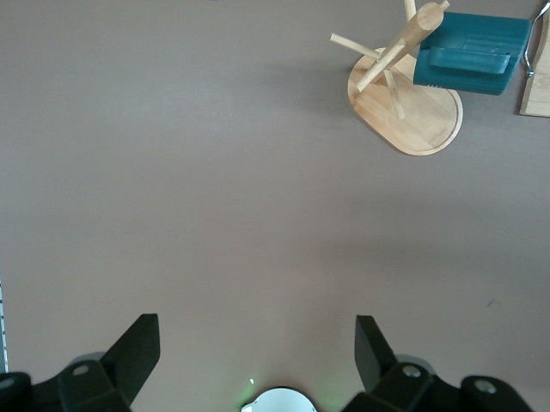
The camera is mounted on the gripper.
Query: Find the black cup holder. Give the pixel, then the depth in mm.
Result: Black cup holder not visible.
